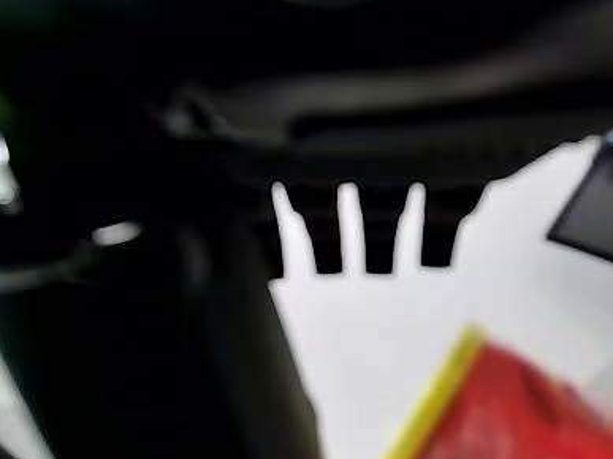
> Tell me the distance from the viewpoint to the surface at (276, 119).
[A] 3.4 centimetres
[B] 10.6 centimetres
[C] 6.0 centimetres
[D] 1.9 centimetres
[C] 6.0 centimetres
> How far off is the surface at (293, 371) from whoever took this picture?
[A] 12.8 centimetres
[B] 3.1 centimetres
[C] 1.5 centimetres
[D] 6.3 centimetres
[D] 6.3 centimetres
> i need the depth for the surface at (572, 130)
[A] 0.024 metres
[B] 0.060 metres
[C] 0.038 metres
[B] 0.060 metres
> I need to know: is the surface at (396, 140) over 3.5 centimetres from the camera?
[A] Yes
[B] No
[A] Yes
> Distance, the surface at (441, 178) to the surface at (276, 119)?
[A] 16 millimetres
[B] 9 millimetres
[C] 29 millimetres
[C] 29 millimetres
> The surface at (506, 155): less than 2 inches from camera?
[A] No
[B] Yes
[A] No
